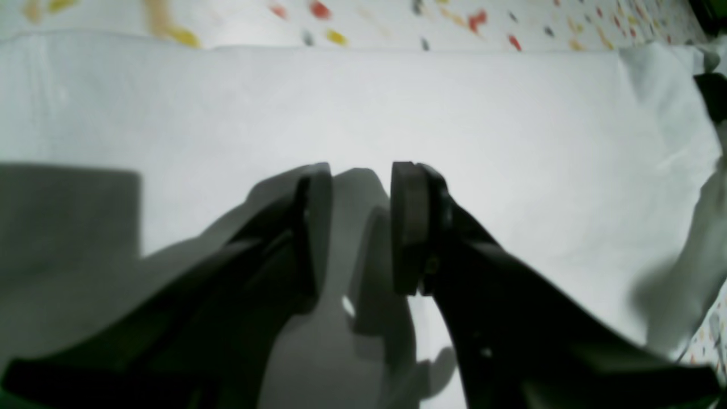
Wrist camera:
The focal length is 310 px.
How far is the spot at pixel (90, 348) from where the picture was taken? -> 4.9 cm
